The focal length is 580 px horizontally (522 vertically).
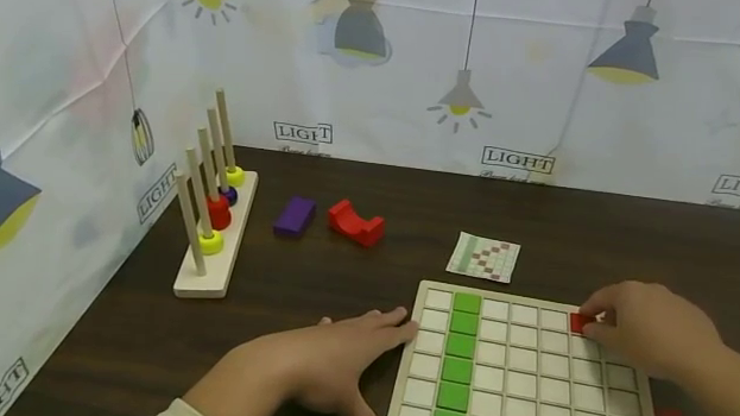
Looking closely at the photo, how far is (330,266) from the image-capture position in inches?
25.72

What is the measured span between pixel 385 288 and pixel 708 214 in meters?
0.436

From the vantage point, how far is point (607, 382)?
519 mm

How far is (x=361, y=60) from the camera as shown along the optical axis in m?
0.695

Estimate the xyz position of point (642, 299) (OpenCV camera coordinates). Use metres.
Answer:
(0.218, 0.081, 0.462)

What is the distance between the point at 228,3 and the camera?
26.87 inches

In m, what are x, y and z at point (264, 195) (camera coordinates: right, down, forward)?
(-0.138, -0.019, 0.778)

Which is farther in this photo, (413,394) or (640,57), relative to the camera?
(640,57)

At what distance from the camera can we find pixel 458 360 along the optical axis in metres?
0.541

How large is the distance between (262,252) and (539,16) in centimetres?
41.8

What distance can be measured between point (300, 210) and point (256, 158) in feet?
0.555

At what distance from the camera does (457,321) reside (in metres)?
0.579

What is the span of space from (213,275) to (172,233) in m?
0.107

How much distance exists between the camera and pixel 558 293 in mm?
608

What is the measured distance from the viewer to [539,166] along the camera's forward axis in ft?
2.455

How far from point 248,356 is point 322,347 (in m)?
0.053

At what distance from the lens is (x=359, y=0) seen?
0.648 meters

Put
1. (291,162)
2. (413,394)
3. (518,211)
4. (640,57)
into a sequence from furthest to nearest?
(291,162)
(518,211)
(640,57)
(413,394)

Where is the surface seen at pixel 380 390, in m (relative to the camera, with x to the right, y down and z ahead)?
(0.010, 0.177, 0.521)

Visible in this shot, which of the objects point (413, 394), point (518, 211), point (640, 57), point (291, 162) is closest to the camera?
point (413, 394)

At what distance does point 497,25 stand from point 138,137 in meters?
0.409

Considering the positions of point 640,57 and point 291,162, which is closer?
point 640,57

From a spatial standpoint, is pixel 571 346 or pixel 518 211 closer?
pixel 571 346
